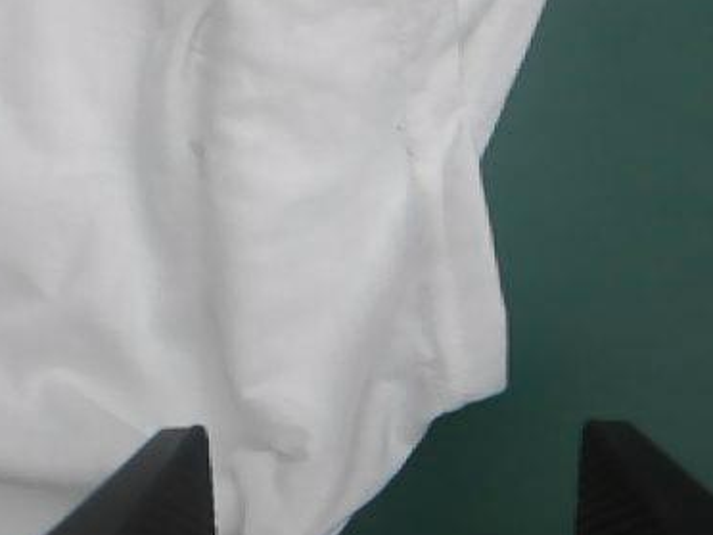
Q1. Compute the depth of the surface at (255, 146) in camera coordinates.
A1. 10.1 inches

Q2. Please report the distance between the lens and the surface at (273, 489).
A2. 9.3 inches

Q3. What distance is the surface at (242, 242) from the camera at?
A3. 10.1 inches

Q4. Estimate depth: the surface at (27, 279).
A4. 10.5 inches

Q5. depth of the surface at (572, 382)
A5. 10.4 inches

